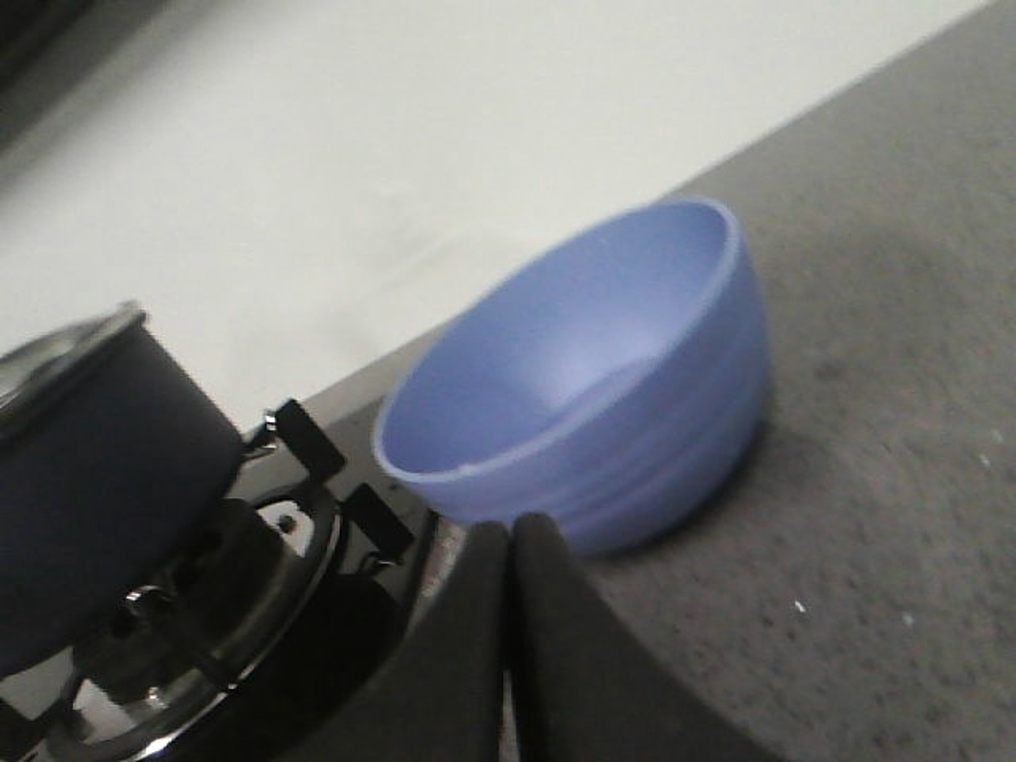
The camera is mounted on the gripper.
| required jaw opening for the bowl | 0.12 m |
| the bowl depth value | 0.20 m |
